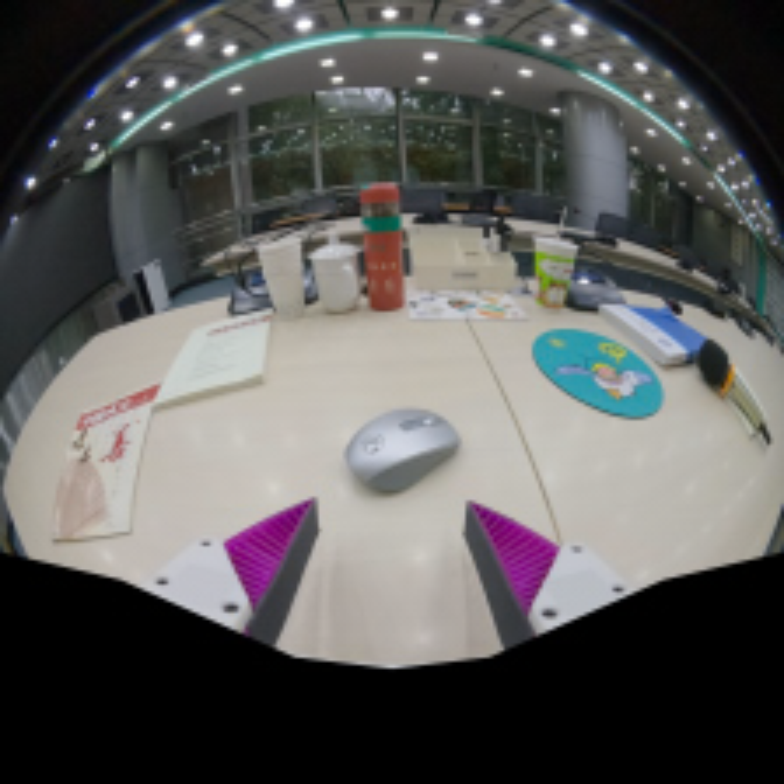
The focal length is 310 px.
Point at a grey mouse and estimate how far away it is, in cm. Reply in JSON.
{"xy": [397, 446], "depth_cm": 23.6}
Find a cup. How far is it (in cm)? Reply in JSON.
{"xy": [281, 264], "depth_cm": 46.2}
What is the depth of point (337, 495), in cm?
23.7
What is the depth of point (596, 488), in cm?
21.7
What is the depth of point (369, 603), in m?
0.16
